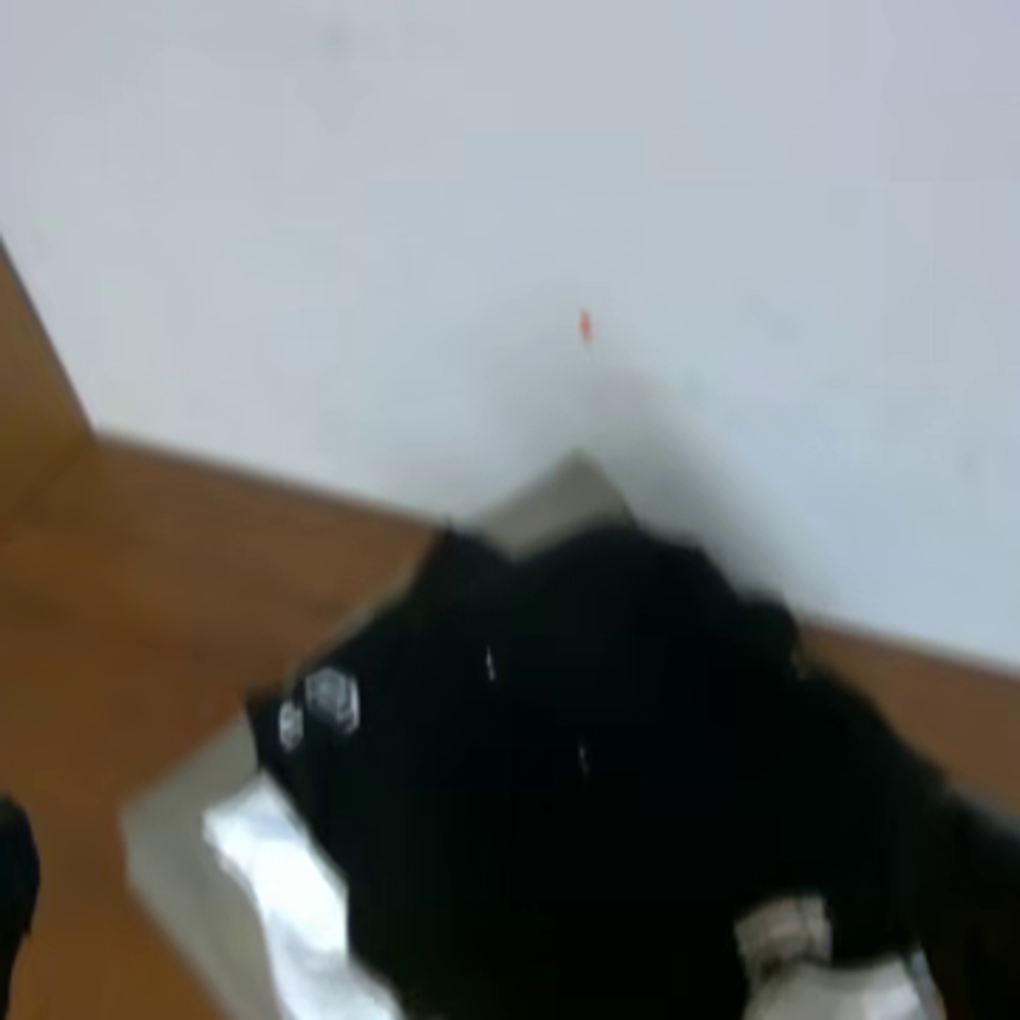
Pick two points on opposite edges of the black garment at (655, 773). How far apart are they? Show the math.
Physical size ≈ 22.7 cm
Endpoints: (270, 773), (930, 773)
Size in the image = 930 − 270 = 660 px
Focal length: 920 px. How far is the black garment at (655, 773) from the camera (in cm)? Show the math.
Depth = focal length × physical size / size in the image = 920 × 22.7 / 660 = 31.6 cm
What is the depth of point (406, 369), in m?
0.493
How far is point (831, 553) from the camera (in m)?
0.478
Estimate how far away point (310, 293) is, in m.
0.477
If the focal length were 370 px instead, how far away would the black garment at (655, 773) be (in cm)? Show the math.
Depth = focal length × physical size / size in the image = 370 × 22.7 / 660 = 12.7 cm
